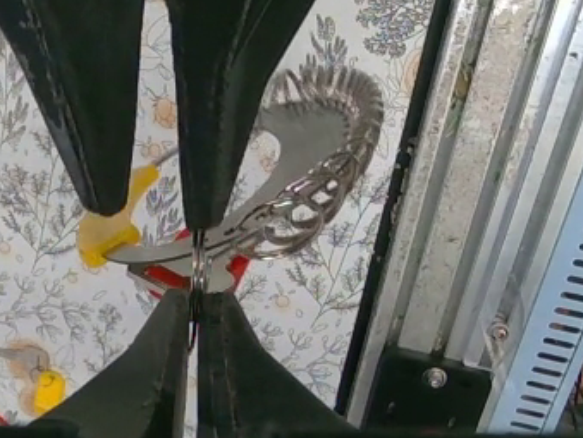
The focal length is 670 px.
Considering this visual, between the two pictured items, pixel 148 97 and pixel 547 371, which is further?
pixel 547 371

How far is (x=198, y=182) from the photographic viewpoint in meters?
0.119

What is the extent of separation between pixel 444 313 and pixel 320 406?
0.370m

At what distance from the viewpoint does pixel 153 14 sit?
0.386 meters

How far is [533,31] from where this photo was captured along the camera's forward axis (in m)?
0.368

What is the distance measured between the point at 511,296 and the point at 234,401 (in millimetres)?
373

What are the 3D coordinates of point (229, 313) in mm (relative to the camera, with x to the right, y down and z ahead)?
(-11, 17, 121)

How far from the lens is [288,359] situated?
46.5cm

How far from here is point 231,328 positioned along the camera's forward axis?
4.39 inches

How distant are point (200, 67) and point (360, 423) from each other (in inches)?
16.19

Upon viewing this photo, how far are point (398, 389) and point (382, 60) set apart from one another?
0.710 ft

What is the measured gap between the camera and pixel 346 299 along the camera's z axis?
442 millimetres

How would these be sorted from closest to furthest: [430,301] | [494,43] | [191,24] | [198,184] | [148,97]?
[191,24] < [198,184] < [494,43] < [148,97] < [430,301]

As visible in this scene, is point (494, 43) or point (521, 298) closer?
point (494, 43)

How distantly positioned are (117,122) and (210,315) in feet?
0.135

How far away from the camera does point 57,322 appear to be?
478 mm

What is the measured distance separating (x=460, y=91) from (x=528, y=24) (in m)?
0.048

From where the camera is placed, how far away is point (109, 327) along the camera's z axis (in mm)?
474

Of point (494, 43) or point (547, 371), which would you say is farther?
point (547, 371)

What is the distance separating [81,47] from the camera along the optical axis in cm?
10.6

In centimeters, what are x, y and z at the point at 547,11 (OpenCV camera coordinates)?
(13.2, -10.8, 36.4)

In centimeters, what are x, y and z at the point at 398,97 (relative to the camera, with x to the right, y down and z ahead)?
(5.9, -6.9, 38.9)

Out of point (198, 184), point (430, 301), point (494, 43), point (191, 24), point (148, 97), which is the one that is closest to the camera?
point (191, 24)
